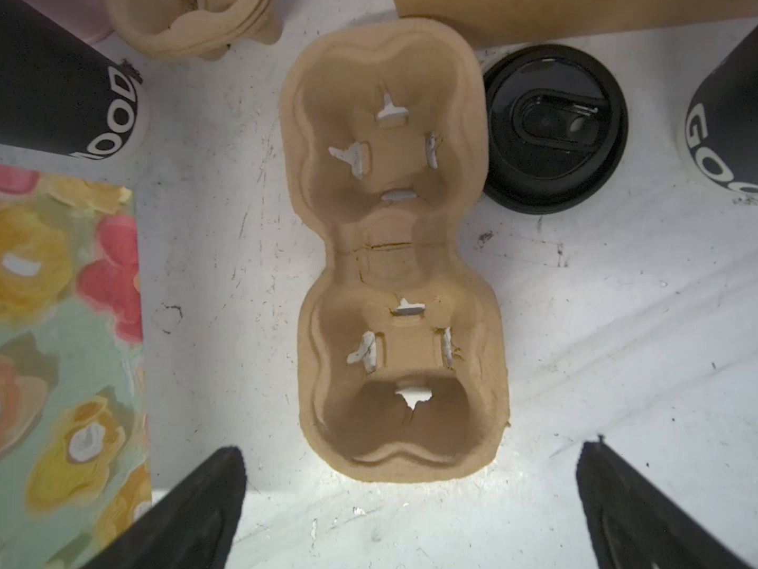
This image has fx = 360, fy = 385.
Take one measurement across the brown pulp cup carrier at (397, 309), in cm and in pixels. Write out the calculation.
True size: about 21.2 cm
Edges: (379, 24), (408, 481)
Apparent size = sqrt((408 - 379)^2 + (481 - 24)^2) = 458 px
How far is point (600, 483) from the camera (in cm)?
8.4
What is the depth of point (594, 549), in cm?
8.9
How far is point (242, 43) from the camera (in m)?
0.245
